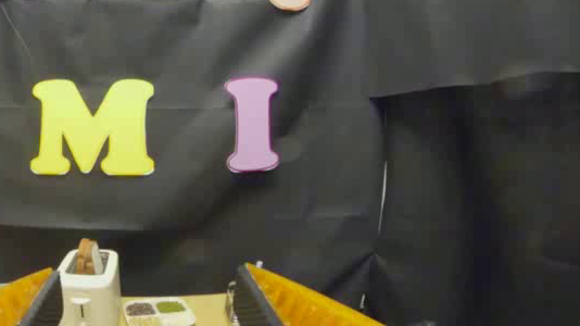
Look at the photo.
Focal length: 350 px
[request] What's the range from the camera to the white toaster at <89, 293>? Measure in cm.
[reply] 53.0 centimetres.
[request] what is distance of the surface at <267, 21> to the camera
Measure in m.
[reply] 1.012 metres.
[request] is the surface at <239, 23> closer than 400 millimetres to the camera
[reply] No.
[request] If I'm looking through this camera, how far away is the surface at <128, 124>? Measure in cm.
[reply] 84.1 centimetres.
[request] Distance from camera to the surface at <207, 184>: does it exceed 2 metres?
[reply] No.
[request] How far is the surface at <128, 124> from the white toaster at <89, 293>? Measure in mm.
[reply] 519 millimetres.
